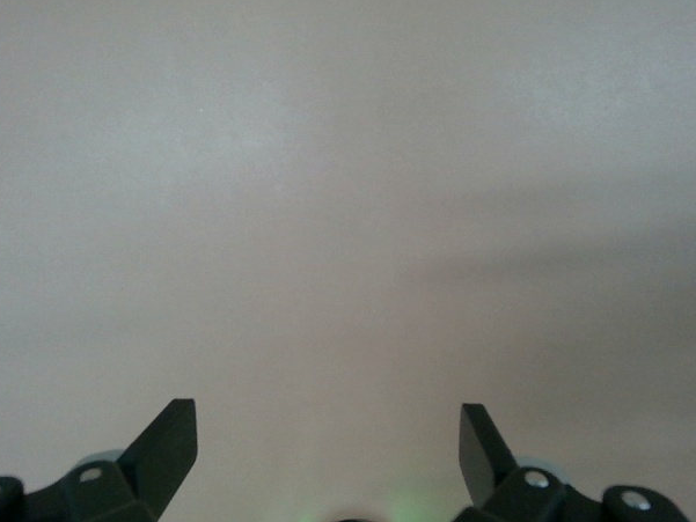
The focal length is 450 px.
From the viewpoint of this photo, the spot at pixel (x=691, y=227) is 58 cm away.
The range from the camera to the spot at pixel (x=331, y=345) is 63 cm.
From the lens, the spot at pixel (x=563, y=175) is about 57 cm away.
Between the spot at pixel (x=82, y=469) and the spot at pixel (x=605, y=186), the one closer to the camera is the spot at pixel (x=82, y=469).
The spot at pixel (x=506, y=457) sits 12 cm from the camera.
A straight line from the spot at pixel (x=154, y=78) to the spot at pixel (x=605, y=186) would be 59 cm long.
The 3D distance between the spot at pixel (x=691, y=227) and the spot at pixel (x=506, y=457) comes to 62 cm.
